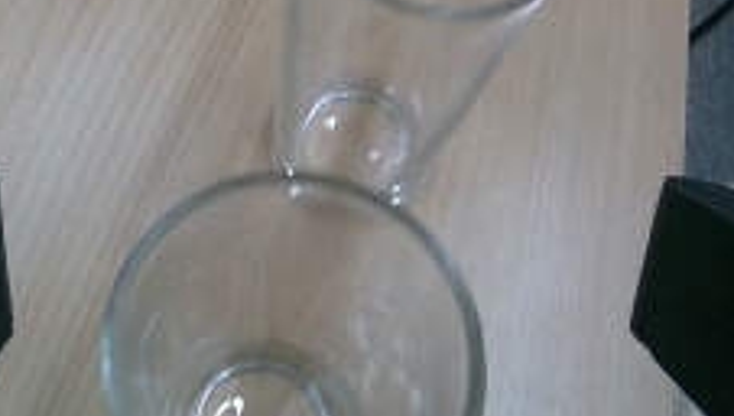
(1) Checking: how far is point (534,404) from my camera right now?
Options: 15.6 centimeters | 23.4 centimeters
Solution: 23.4 centimeters
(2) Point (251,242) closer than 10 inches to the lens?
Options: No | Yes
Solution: Yes
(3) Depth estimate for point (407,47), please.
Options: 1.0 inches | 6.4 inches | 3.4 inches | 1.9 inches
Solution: 6.4 inches
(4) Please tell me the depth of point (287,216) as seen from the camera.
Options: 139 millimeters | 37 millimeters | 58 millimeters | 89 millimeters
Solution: 139 millimeters
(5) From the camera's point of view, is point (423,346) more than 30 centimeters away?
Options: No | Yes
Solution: No
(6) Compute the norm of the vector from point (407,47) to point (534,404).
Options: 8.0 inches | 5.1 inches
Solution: 5.1 inches
